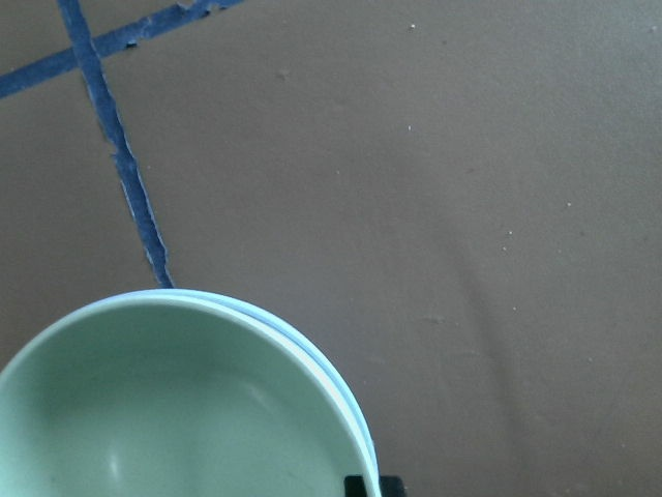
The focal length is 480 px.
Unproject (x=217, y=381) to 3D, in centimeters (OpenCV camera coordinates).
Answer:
(-4.4, 5.2, 18.5)

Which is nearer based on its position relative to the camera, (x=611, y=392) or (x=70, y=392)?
(x=70, y=392)

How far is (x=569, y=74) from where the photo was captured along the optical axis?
20.4cm

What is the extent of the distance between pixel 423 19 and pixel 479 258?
106 mm

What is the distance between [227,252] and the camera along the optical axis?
0.701 feet

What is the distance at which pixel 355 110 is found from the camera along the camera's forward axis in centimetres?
20.9

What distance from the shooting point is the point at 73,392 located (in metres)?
0.174

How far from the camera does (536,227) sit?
206mm

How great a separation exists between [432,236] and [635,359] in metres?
0.102

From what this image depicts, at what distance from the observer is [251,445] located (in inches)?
7.31

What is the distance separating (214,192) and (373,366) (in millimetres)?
105

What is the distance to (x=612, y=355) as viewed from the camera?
205 millimetres

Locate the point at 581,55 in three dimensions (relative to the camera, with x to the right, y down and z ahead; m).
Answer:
(0.106, -0.082, 0.203)

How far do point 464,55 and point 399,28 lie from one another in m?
0.030

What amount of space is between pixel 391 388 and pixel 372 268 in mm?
54

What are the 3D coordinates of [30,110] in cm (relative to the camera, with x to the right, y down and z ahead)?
(-13.7, -6.2, 21.7)

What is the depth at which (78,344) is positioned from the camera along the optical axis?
0.168m

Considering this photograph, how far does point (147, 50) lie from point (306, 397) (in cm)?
16.5

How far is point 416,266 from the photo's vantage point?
0.209 meters

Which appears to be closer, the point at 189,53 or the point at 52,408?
the point at 52,408

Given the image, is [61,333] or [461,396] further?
[461,396]
